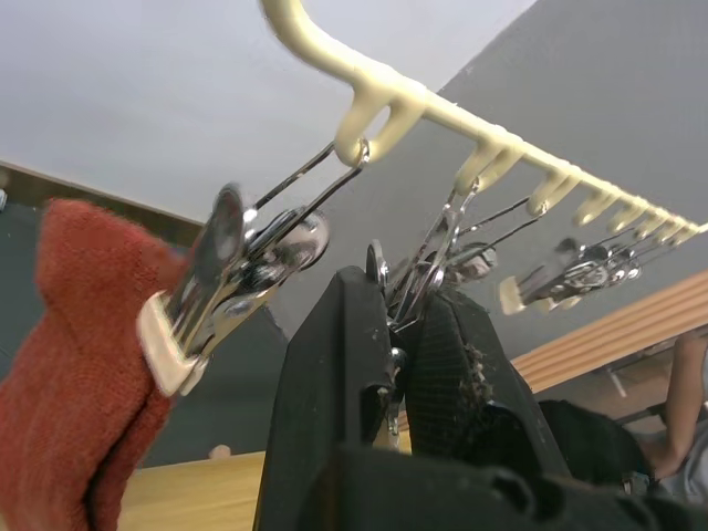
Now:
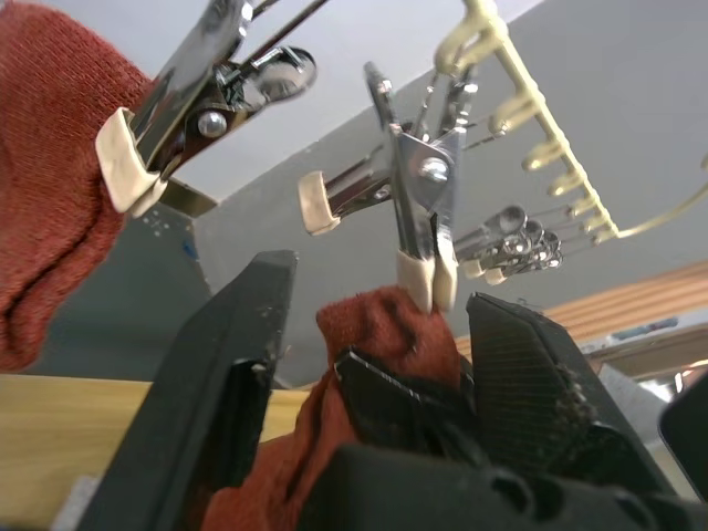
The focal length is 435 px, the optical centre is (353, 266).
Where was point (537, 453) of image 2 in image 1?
on the gripper
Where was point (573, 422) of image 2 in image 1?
on the gripper
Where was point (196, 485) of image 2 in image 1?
on the gripper
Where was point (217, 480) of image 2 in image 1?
on the gripper
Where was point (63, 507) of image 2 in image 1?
out of view
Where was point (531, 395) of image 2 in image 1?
on the gripper
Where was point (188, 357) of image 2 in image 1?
on the gripper
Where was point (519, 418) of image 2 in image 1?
on the gripper
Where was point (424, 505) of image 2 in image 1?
on the gripper
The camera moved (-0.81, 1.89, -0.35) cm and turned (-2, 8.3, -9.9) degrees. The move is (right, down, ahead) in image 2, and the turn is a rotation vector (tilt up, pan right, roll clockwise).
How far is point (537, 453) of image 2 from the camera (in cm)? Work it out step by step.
In image 1: it moves with the camera, so can't triangulate
Estimated depth ≈ 7.0 cm
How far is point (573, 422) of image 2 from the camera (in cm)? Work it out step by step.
In image 1: it moves with the camera, so can't triangulate
Estimated depth ≈ 6.5 cm
